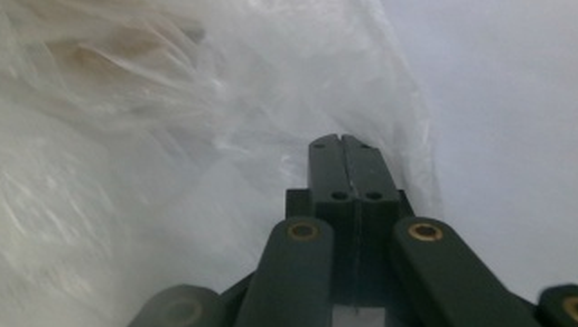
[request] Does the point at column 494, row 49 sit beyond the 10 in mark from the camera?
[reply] No.
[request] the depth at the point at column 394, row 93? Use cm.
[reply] That's 11.4 cm.
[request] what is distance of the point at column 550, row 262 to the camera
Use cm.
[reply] It's about 9.3 cm away.
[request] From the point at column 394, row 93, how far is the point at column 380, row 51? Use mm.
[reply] approx 18 mm
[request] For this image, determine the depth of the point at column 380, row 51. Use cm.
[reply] About 12.4 cm.
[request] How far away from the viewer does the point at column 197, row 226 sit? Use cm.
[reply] Approximately 12.5 cm.
